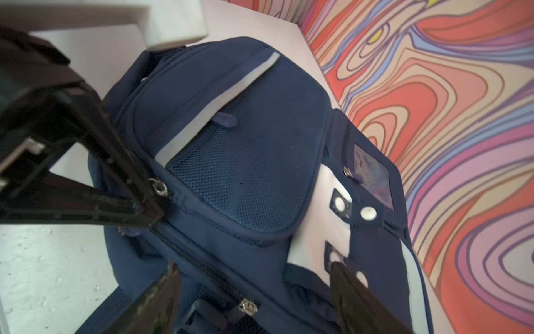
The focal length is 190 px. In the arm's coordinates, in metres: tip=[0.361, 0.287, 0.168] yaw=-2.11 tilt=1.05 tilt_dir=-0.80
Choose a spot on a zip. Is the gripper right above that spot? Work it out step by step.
Zip: pixel (196, 263)
Going straight down, the gripper lands at: (232, 276)
Offset right in the picture ~ -0.024 m
Offset up in the picture ~ 0.008 m
Picture right, in the arm's axes = (cos(yaw), sin(yaw)) = (cos(-2.11), sin(-2.11)) = (-0.513, -0.858)
Picture up, in the arm's axes = (-sin(yaw), cos(yaw)) = (0.858, -0.513)
Move = offset right * picture right + offset up * picture up = -0.024 * (-0.513, -0.858) + 0.008 * (0.858, -0.513) = (0.019, 0.016) m
Goal = tip + move = (0.361, 0.287) + (0.019, 0.016) = (0.380, 0.303) m
Length of the move = sqrt(0.019**2 + 0.016**2) = 0.025 m
Lined up (within 0.02 m)? 0.025 >= 0.02, so no
